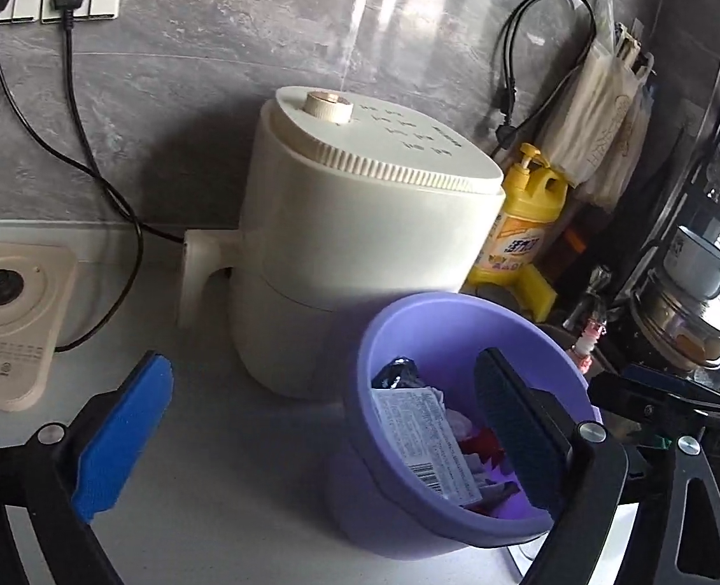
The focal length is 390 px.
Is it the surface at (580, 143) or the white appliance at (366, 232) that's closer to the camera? the white appliance at (366, 232)
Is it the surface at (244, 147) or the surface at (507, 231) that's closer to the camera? the surface at (244, 147)
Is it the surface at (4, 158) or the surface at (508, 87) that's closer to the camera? the surface at (4, 158)
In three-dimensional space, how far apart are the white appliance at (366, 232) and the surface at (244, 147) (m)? 0.243 metres
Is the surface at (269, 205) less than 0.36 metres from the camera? yes
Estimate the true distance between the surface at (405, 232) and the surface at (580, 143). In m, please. 0.426 metres
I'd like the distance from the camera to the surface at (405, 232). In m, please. 0.267 metres
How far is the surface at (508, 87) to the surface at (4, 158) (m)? 0.654 metres
